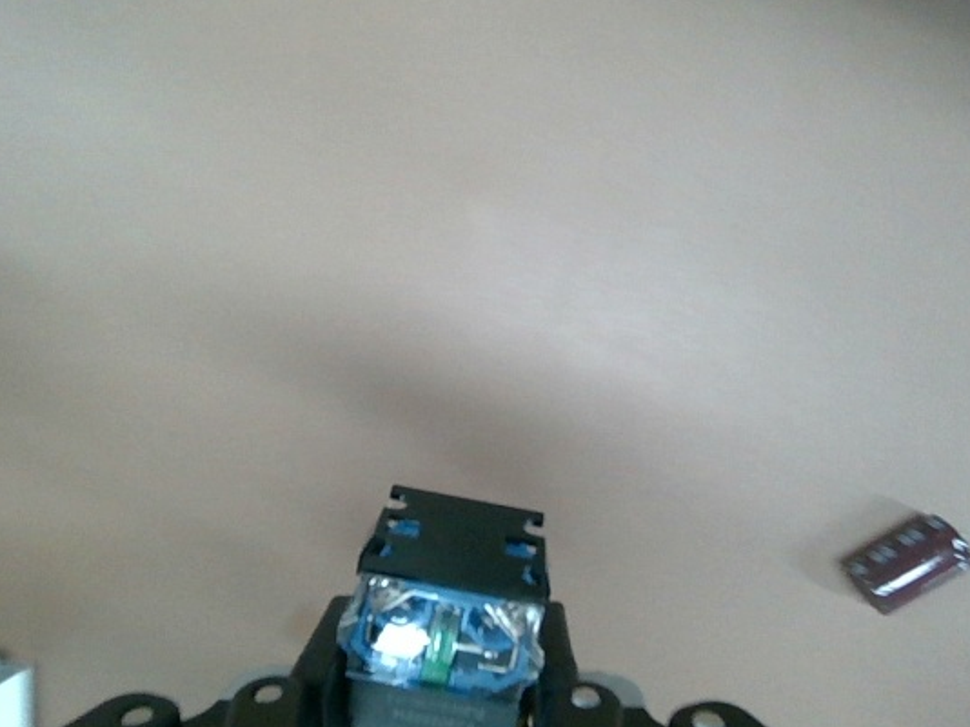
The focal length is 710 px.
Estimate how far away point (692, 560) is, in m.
0.38
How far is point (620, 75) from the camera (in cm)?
36.1
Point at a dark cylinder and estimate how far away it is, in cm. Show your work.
Position in the image: (907, 564)
Edge pixels: (856, 589), (956, 532)
Apparent span = √((956 - 856)² + (589 - 532)²) = 115 px
Actual span ≈ 5.4 cm
Distance from the camera = focal length × actual span / apparent span = 710 × 5.4 / 115 = 33.3 cm
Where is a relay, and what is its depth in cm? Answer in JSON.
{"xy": [444, 627], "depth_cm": 13.5}
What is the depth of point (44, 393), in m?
0.40
